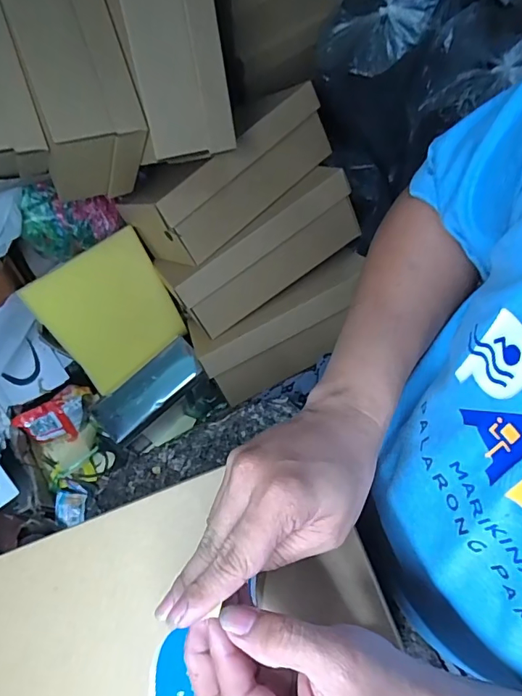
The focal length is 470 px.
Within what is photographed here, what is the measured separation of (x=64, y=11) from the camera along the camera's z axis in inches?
25.12

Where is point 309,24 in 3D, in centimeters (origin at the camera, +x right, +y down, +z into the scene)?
(7.9, -53.9, 87.4)

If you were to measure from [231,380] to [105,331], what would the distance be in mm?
246

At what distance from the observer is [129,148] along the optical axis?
0.675m

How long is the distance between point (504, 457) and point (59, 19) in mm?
718

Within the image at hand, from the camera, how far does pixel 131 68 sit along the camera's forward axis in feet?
2.131

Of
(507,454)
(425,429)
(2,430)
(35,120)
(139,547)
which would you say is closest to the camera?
(507,454)

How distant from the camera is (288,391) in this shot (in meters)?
0.527

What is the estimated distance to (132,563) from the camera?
33.9 cm

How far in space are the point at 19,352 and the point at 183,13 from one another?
0.653 meters

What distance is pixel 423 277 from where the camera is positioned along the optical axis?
340 mm

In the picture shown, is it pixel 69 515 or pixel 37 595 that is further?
pixel 69 515

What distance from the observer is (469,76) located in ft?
2.893

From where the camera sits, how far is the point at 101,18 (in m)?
0.649

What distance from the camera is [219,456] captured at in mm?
476

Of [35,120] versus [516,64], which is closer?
[35,120]

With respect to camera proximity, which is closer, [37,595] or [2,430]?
[37,595]

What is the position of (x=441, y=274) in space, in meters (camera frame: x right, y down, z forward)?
(0.126, -0.049, 0.344)

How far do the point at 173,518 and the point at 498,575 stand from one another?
223 mm

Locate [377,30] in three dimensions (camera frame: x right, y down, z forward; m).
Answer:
(0.188, -0.511, 0.846)

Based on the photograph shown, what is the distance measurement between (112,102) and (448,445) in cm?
60.7

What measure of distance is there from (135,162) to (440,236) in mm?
524

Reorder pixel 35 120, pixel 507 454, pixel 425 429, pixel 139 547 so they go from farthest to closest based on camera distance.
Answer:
pixel 35 120 → pixel 139 547 → pixel 425 429 → pixel 507 454
